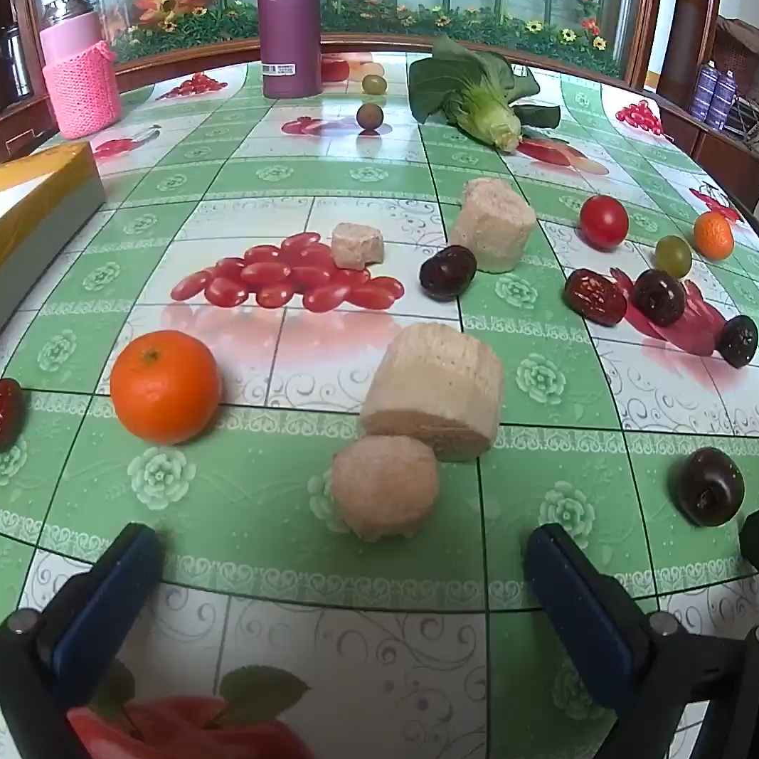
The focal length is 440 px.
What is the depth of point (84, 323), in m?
0.164
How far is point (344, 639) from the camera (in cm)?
9.7
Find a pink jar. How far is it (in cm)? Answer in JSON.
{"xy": [78, 75], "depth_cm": 29.3}
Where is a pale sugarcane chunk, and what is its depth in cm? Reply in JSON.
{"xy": [384, 484], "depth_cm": 10.6}
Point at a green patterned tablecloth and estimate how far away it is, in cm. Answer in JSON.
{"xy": [220, 481], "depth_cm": 12.4}
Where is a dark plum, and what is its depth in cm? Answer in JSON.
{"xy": [708, 484], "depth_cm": 10.1}
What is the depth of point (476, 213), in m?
0.160
